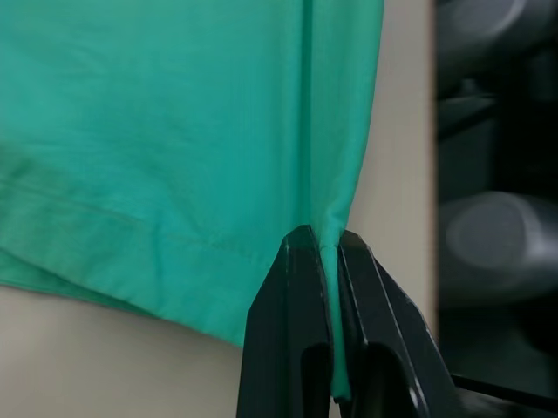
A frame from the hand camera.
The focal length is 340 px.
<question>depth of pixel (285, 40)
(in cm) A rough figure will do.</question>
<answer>14</answer>
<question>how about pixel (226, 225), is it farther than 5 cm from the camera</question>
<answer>Yep.</answer>
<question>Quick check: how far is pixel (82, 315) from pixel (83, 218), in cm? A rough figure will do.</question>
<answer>3</answer>
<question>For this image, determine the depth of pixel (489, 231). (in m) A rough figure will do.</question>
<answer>0.29</answer>
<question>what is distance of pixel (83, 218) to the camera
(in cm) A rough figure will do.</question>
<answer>12</answer>
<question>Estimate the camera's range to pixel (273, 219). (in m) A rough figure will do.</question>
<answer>0.11</answer>
